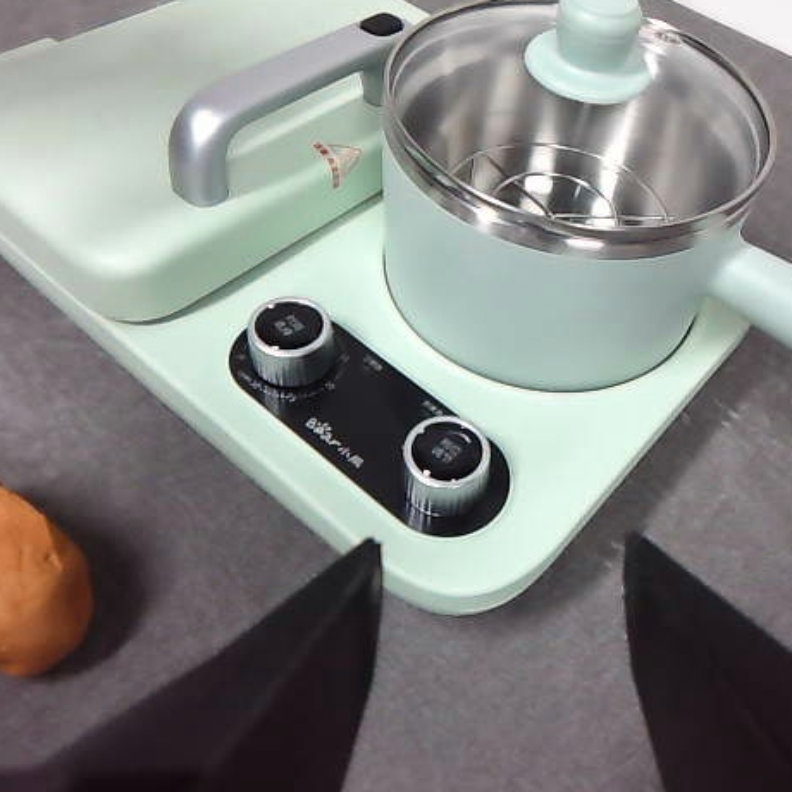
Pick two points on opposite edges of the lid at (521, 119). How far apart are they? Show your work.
Physical size ≈ 15.7 cm
Edge pixels: (384, 119), (770, 119)
Size in pixels = 770 − 384 = 386 px
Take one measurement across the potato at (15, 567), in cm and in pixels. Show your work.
Physical size ≈ 6.3 cm
Edge pixels: (15, 495), (15, 674)
Size in pixels = 674 − 495 = 179 px
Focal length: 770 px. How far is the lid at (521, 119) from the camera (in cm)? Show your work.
Depth = focal length × physical size / size in pixels = 770 × 15.7 / 386 = 31.3 cm
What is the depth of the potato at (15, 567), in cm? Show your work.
Depth = focal length × physical size / size in pixels = 770 × 6.3 / 179 = 27.1 cm
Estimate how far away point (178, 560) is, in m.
0.325
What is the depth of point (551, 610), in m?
0.332
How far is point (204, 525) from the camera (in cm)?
33.6
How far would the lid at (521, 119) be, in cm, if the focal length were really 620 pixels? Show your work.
Depth = focal length × physical size / size in pixels = 620 × 15.7 / 386 = 25.2 cm
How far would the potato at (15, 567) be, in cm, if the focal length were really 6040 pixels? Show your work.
Depth = focal length × physical size / size in pixels = 6040 × 6.3 / 179 = 212.6 cm
